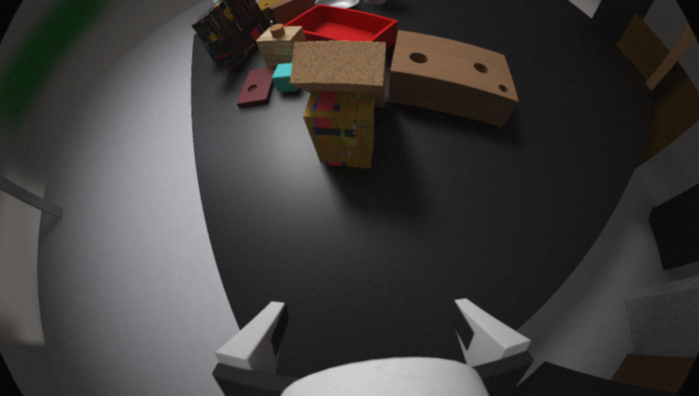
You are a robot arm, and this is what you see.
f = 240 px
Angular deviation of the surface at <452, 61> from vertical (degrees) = 90
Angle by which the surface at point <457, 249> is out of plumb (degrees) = 90
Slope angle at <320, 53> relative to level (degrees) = 35
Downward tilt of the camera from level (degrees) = 69
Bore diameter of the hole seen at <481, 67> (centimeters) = 2
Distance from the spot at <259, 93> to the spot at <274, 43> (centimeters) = 8
